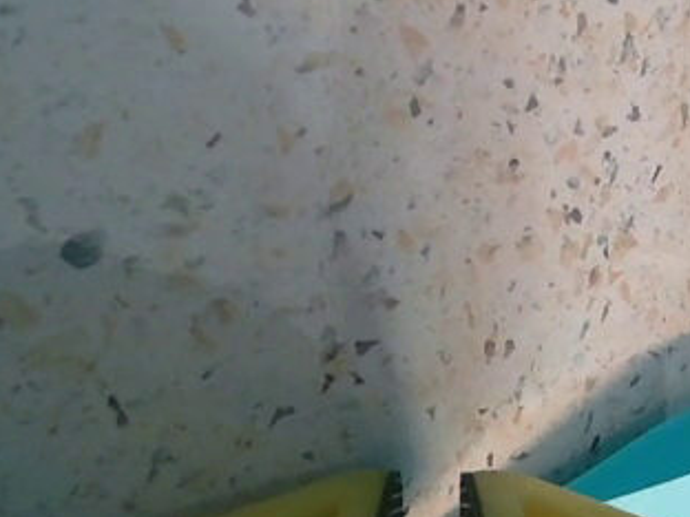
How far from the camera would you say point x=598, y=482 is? The camera is 11.6 centimeters from point x=598, y=482.
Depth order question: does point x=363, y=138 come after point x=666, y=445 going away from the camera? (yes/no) no
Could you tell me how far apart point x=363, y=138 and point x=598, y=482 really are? Estimated: 6.2 centimeters.
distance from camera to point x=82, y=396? I'd say 7.5 centimeters.
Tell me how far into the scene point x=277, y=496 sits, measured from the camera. Around 8.9 centimeters.
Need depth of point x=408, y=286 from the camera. It's 9.2 centimeters away.
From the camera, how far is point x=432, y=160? 9.0 centimeters.
